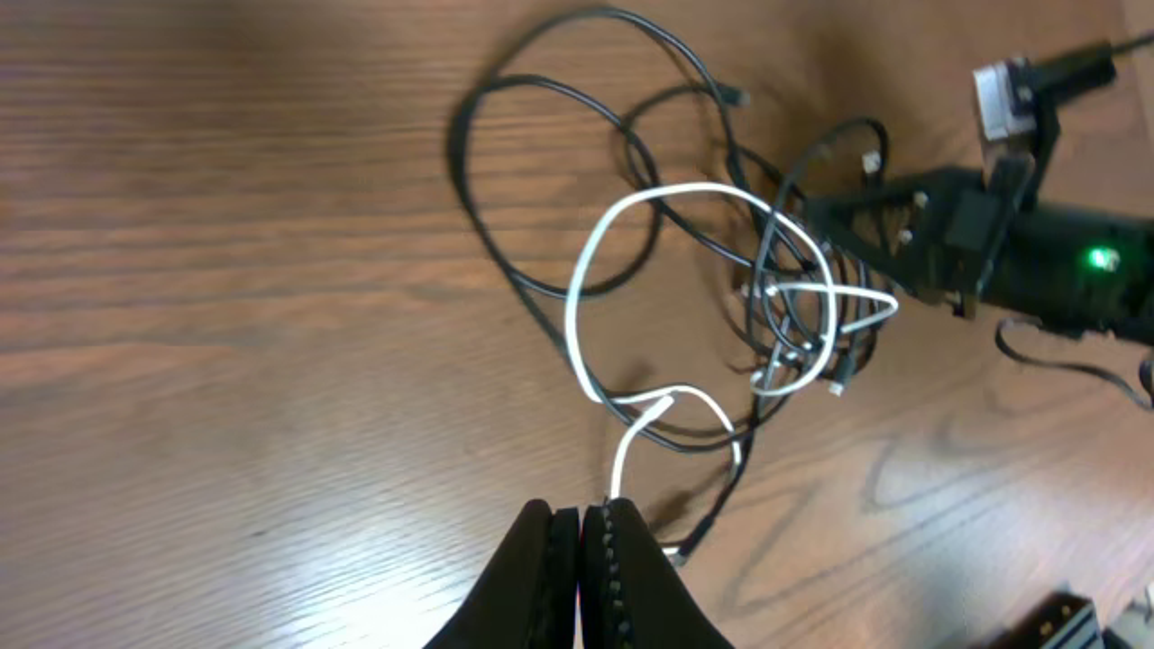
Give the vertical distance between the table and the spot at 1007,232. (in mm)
146
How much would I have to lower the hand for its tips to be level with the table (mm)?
211
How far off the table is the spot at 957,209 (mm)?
132
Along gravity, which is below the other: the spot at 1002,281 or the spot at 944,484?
spot at 944,484
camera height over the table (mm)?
299
